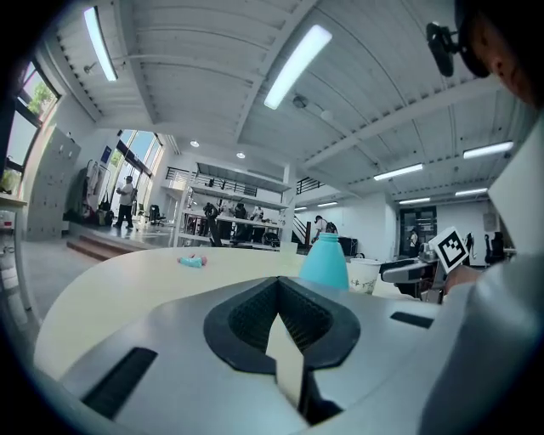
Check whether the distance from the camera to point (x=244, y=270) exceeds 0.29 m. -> Yes.
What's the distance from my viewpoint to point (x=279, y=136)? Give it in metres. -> Roughly 2.48 m from the viewpoint.
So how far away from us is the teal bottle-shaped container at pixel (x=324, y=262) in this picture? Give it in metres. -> 0.15 m from the camera.
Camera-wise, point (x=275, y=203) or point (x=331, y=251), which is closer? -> Pretty sure it's point (x=331, y=251).
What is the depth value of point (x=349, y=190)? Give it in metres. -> Approximately 4.11 m.
